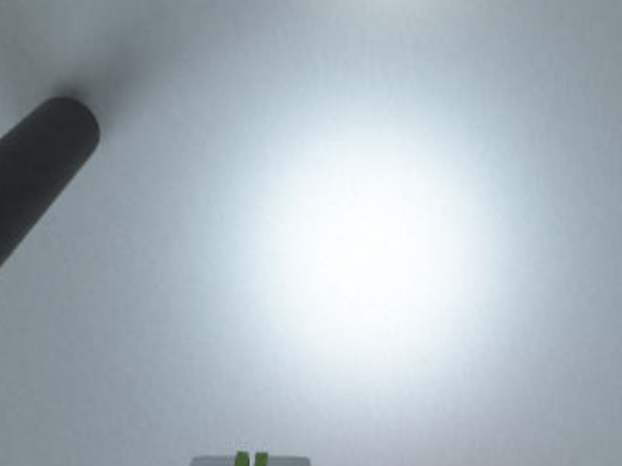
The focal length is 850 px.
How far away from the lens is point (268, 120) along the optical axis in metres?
1.070

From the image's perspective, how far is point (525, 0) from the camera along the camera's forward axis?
0.996 meters

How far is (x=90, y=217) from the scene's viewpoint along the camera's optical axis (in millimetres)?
1137

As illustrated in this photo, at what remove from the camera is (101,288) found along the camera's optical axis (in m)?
1.183

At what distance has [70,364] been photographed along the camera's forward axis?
1.239m

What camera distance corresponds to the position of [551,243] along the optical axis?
3.696ft

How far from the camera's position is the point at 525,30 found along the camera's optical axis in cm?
101.1

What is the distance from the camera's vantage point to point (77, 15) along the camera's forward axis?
1.024m

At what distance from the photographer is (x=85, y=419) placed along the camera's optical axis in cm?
128.0

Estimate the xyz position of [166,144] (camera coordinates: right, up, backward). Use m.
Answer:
(-0.187, 0.115, -1.089)
